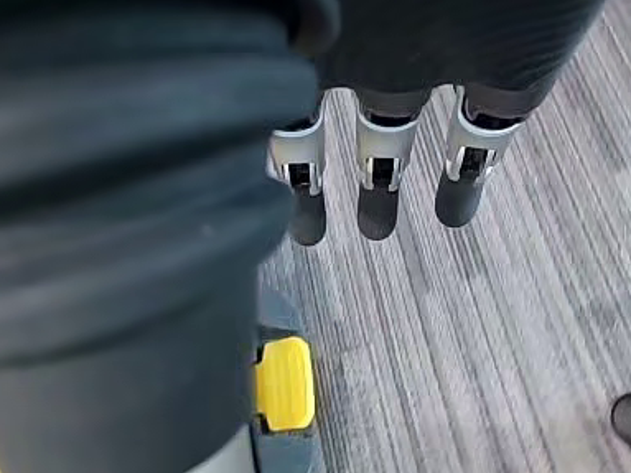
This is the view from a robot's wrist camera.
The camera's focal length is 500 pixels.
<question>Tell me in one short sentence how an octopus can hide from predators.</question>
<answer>An octopus can change its skin colour and texture to blend in with its surroundings.</answer>
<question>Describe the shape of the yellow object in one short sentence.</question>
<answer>It is roughly rectangular with rounded corners.</answer>
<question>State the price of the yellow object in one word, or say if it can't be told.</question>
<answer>Unknown</answer>
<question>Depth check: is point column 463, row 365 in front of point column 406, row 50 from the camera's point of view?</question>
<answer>No.</answer>
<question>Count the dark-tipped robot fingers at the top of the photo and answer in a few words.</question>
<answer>Three robot fingers</answer>
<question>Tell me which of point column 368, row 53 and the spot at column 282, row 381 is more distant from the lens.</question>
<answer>The spot at column 282, row 381 lies farther out.</answer>
